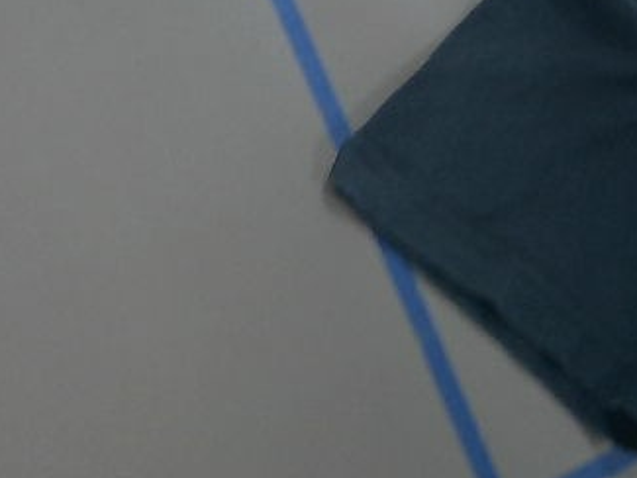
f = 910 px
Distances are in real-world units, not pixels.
The straight-line distance between the point at x=485, y=373 and the point at x=583, y=398 is 4.4 cm.
The estimated depth of the point at x=514, y=112 from the camera is 40.2 cm.
A straight line from the point at x=514, y=112 to the point at x=447, y=463 would be 15.4 cm long.
The distance from the point at x=594, y=347 to the point at x=316, y=220 is 13.0 cm.
The distance from the camera to the point at x=447, y=463 is 37.3 cm.
